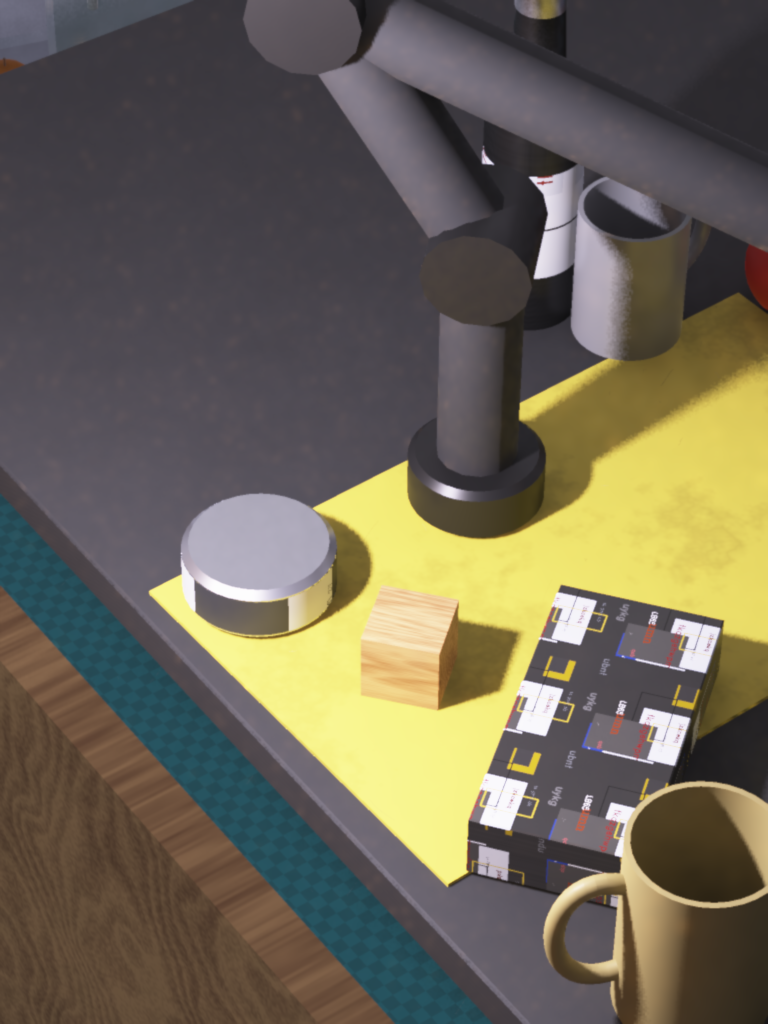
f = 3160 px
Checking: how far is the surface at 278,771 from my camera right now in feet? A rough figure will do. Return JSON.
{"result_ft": 5}
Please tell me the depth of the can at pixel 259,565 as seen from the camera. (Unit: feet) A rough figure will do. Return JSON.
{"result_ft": 6}
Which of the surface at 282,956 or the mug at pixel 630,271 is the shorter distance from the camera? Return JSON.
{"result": "surface at 282,956"}
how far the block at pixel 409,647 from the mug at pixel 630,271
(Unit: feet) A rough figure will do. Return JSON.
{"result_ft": 1}
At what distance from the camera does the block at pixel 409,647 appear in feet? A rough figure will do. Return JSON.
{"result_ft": 5}
